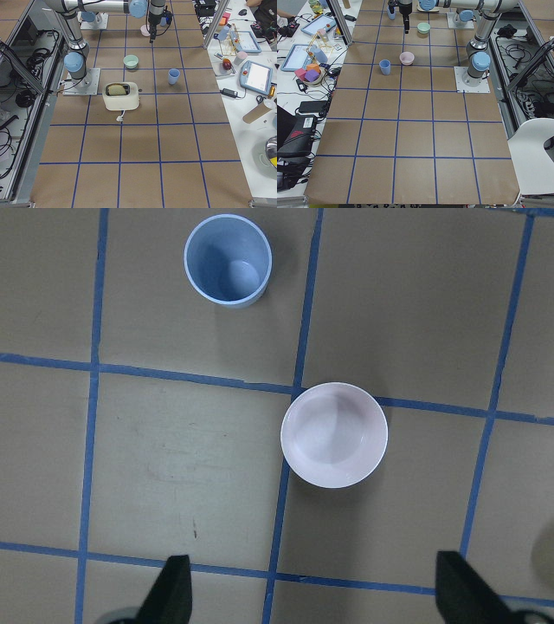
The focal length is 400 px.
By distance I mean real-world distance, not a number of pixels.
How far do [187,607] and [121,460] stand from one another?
386mm

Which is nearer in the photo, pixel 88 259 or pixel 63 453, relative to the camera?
pixel 88 259

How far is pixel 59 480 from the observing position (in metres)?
0.492

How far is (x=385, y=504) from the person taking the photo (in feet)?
1.654

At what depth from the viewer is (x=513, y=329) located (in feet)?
1.562

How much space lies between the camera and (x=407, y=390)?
48.5cm

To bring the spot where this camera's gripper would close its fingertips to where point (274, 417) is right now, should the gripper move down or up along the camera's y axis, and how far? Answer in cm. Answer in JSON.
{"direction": "up", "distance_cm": 5.6}

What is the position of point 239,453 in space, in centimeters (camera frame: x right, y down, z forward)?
(-5.1, 4.7, 49.2)

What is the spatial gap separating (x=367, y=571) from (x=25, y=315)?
20.52 inches

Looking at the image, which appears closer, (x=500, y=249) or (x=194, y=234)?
(x=194, y=234)

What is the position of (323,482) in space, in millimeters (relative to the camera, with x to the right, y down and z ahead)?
(49, 77, 461)

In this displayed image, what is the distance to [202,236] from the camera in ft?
1.284

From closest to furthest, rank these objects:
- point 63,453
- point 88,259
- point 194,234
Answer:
point 194,234 < point 88,259 < point 63,453

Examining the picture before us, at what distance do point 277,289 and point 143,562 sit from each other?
14.83 inches

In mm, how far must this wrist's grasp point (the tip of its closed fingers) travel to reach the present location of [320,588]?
397

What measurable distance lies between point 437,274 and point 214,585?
47.0 cm

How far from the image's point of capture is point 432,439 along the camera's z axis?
493 mm

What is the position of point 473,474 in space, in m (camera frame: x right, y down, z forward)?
(0.241, 0.074, 0.500)

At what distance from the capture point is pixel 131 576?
20.14 inches

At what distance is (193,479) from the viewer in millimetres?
495

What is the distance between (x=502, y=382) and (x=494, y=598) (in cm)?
43.7

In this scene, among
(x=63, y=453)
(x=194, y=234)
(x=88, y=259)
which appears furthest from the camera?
(x=63, y=453)

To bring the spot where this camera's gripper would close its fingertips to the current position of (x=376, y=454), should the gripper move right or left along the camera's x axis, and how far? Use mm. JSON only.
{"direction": "right", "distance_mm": 97}

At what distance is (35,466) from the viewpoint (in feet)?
1.605

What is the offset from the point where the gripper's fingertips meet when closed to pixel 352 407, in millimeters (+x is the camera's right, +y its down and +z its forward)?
(72, -68, 314)

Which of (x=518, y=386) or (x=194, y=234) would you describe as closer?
(x=194, y=234)

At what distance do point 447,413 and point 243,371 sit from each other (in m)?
0.253
